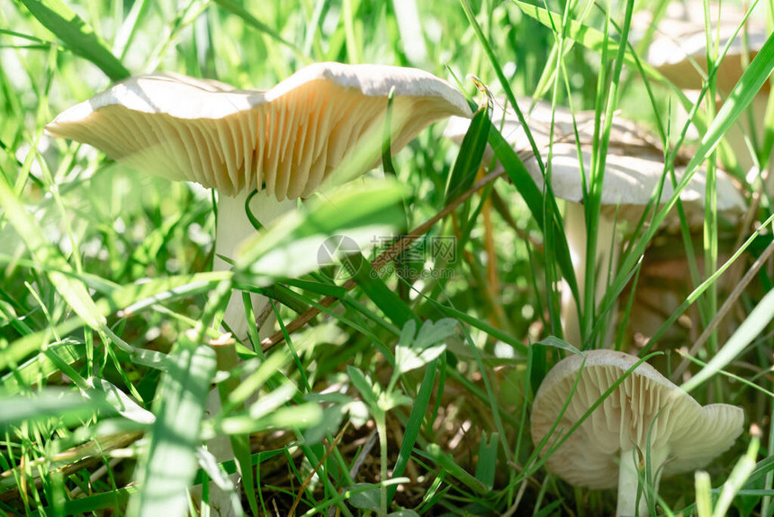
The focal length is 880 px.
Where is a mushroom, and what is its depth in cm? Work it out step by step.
Location: (258, 139)
Opposite edges: (49, 131), (467, 113)
Apparent size = √((467 − 49)² + (131 − 113)²) = 418 px
Real size ≈ 6.0 cm
Distance = focal length × real size ÷ apparent size = 880 × 6.0 ÷ 418 = 12.6 cm
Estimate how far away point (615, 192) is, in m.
0.149
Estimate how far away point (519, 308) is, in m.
0.183
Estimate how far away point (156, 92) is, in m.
0.117
